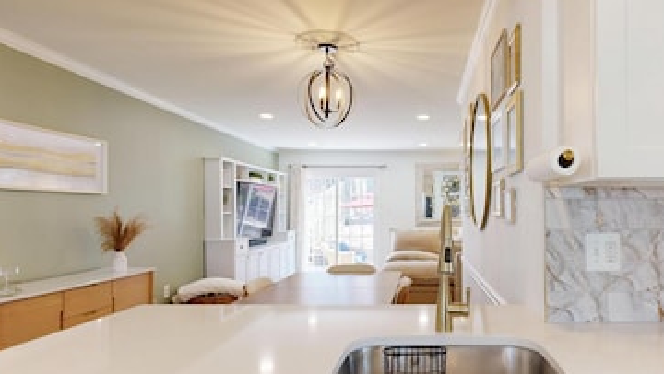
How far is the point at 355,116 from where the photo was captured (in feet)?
19.5

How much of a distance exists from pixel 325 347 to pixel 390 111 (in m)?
4.50

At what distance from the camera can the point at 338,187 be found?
9151mm

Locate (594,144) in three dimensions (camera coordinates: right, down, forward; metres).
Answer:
(0.63, -0.10, 1.17)

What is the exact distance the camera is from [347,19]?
316 cm

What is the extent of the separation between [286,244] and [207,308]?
6.78 m

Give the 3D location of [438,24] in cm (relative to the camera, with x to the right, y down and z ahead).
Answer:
(65, -98, 312)

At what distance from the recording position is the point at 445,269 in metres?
1.46

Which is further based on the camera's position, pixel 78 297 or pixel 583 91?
pixel 78 297

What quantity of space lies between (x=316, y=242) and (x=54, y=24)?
6162 millimetres

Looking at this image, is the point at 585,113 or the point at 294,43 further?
the point at 294,43

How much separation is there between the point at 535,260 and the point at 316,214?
7640 mm

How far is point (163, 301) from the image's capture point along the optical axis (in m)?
5.91

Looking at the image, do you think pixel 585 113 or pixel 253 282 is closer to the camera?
pixel 585 113

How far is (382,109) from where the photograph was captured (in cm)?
554

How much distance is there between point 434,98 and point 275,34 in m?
1.99

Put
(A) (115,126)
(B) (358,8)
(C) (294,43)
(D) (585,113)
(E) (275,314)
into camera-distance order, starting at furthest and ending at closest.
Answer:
(A) (115,126) → (C) (294,43) → (B) (358,8) → (E) (275,314) → (D) (585,113)

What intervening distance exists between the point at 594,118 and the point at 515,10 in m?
1.09

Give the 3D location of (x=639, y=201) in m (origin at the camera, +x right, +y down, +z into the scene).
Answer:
(0.94, 0.04, 1.46)

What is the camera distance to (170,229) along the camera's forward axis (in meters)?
6.05

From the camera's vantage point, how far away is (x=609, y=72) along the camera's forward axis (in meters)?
1.17

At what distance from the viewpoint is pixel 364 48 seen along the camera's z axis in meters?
3.67

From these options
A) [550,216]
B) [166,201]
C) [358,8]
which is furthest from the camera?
[166,201]
